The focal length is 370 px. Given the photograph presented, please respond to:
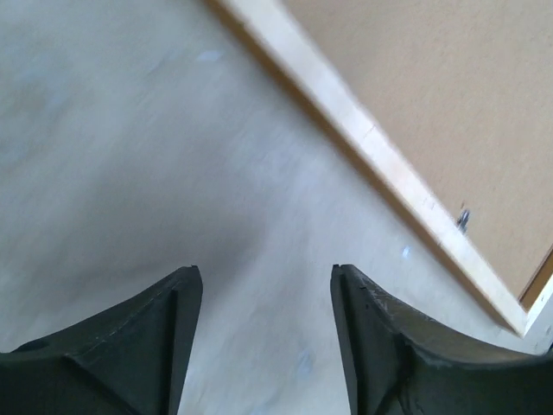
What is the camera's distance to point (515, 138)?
0.226 metres

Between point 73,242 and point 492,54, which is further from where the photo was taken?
point 492,54

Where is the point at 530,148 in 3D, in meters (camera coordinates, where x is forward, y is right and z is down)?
(0.234, 0.164, -0.038)

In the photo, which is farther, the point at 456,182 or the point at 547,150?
the point at 547,150

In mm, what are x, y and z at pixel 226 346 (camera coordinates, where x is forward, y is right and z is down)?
(176, -24, 66)

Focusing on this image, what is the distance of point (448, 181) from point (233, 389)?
161 mm

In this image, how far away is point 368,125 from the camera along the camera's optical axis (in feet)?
0.523

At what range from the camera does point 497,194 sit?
0.750 feet

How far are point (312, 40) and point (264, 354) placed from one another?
0.488ft

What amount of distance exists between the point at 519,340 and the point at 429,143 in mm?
213

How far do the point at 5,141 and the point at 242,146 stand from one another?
0.268 ft

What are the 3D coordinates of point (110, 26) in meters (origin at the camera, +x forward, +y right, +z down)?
(0.127, -0.056, -0.061)

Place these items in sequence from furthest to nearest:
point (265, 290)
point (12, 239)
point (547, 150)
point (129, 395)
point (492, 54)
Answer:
point (547, 150), point (492, 54), point (265, 290), point (12, 239), point (129, 395)

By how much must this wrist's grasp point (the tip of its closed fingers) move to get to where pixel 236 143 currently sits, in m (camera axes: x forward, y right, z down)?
(0.007, -0.013, -0.053)

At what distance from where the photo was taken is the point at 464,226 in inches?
8.70

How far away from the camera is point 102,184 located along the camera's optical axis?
137 millimetres

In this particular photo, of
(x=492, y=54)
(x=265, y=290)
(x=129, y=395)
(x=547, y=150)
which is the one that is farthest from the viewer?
(x=547, y=150)

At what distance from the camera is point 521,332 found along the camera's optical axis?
0.258 metres

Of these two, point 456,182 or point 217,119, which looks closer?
point 217,119

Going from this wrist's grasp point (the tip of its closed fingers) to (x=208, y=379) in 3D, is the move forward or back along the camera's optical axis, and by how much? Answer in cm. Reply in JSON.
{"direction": "forward", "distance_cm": 2.8}

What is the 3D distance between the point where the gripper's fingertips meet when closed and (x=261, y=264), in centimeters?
2.6

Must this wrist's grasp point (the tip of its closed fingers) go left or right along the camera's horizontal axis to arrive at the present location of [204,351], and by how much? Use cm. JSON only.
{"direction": "left", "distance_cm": 3.0}

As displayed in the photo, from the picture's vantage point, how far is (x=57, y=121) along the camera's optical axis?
0.127 metres

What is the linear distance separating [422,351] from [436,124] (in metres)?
0.160

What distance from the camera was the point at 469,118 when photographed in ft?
0.679

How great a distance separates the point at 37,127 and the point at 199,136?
54 mm

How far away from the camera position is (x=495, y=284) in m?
0.228
